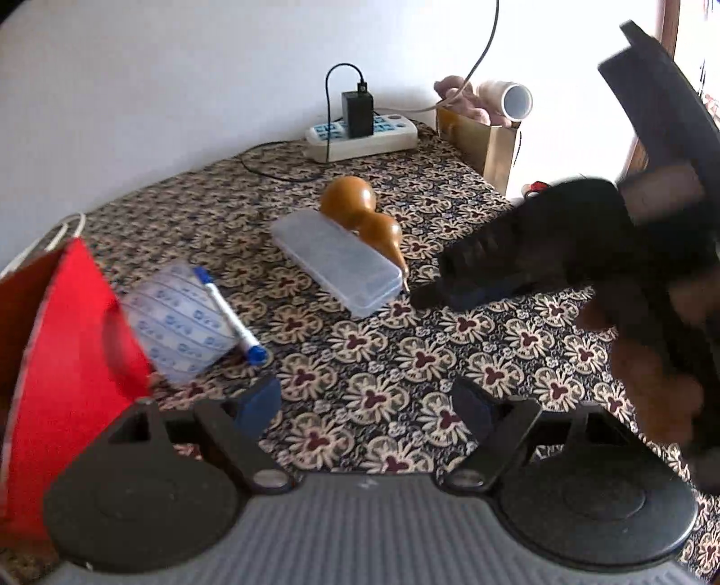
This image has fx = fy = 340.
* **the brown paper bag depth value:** 438 mm
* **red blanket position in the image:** no red blanket visible
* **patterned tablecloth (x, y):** (405, 351)
